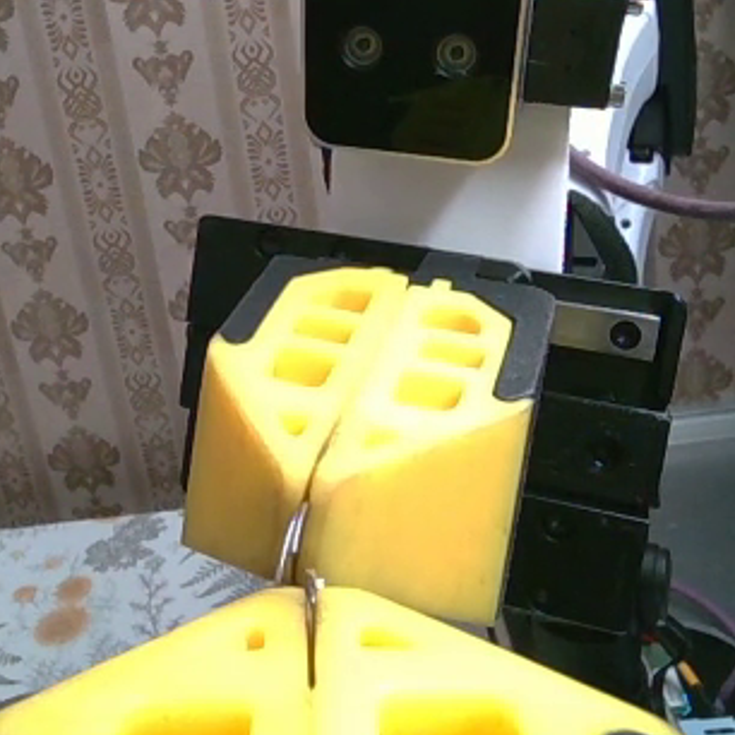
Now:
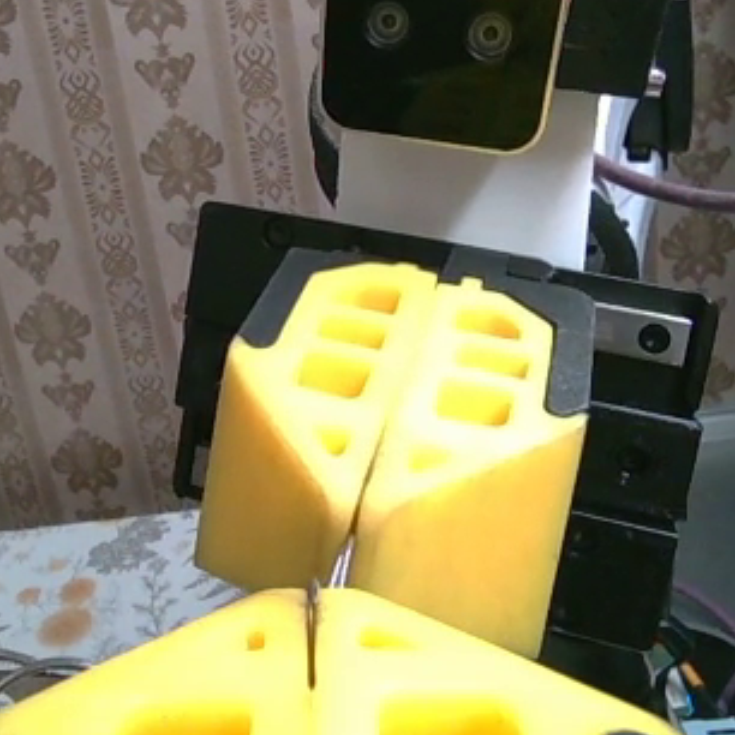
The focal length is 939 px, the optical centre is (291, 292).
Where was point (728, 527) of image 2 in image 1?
[726, 526]
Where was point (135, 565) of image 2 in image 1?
[132, 563]
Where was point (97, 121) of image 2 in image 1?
[94, 118]
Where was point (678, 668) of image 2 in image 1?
[675, 668]
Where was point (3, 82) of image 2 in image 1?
[1, 79]
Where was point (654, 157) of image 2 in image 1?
[656, 158]
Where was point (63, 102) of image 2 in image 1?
[61, 98]
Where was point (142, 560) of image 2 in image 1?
[139, 559]
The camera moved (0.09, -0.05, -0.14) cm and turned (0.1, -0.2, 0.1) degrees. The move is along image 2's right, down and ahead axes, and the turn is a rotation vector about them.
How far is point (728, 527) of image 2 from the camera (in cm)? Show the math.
Same point in image 1: (726, 526)
Lens distortion: small
Without the rotation = (726, 526) rotated by (-0.1, 0.2, -0.1) degrees = (731, 527)
Shift in x = 731 - 728 = 3 px, too small to triangulate
Estimated depth ≈ 69.6 cm
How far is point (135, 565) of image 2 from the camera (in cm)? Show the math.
Same point in image 1: (132, 563)
Lens distortion: small
Without the rotation = (132, 563) rotated by (-0.1, 0.2, -0.1) degrees = (136, 565)
Shift in x = 136 - 135 = 1 px, too small to triangulate
Estimated depth ≈ 75.5 cm
